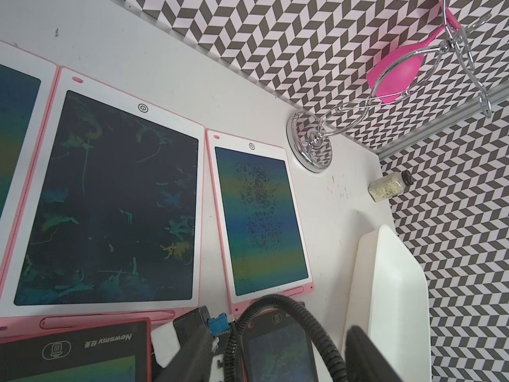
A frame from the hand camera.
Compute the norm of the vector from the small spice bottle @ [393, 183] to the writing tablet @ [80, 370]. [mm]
760
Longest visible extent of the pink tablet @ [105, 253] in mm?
285
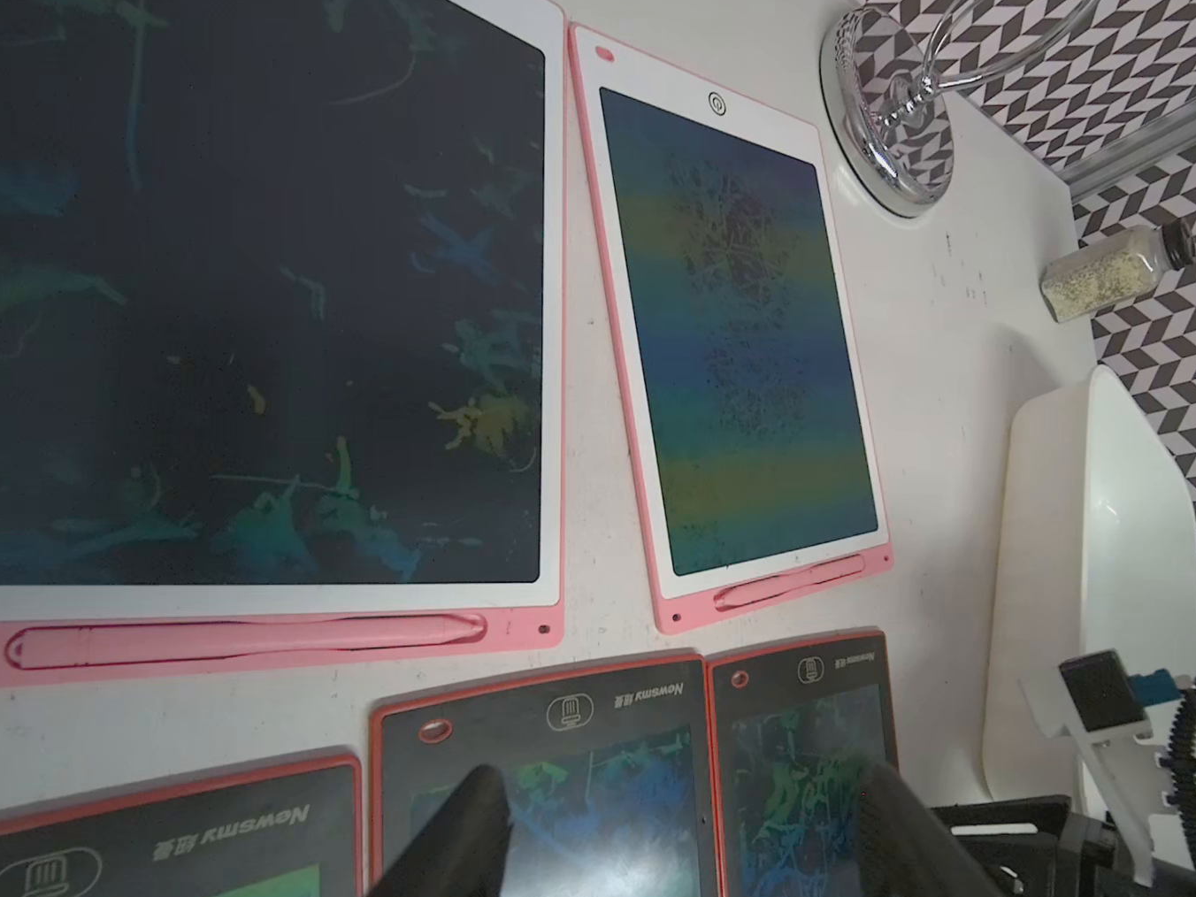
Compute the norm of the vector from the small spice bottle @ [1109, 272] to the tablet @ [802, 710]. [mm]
538
